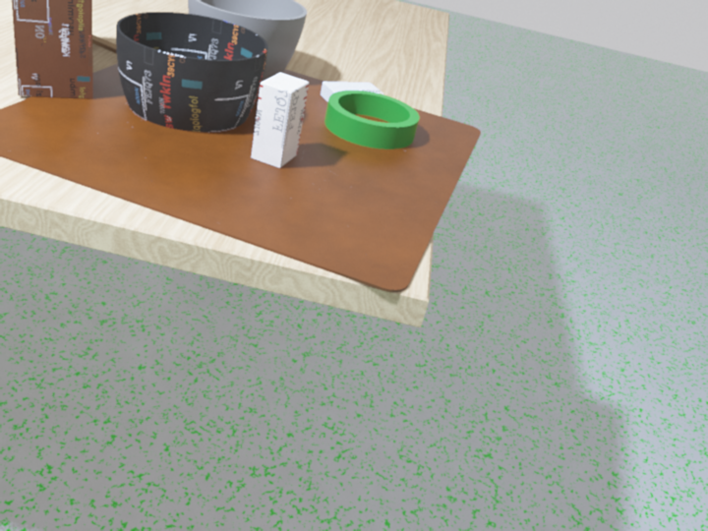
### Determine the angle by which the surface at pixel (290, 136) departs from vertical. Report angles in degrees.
Roughly 0 degrees.

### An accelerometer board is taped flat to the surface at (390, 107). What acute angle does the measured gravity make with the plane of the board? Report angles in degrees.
Roughly 1 degree.

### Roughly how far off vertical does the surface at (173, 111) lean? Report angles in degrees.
Roughly 14 degrees.

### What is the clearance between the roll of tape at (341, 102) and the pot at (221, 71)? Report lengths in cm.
Roughly 7 centimetres.

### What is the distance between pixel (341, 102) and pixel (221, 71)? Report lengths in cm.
Roughly 16 centimetres.

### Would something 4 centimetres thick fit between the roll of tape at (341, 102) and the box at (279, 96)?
Yep.

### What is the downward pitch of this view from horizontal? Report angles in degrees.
Roughly 32 degrees.

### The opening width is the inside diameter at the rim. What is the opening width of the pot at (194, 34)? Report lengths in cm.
Roughly 13 centimetres.

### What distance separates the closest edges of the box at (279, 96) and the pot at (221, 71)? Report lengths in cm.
Roughly 3 centimetres.

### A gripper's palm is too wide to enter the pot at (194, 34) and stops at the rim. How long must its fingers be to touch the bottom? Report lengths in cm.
Roughly 6 centimetres.

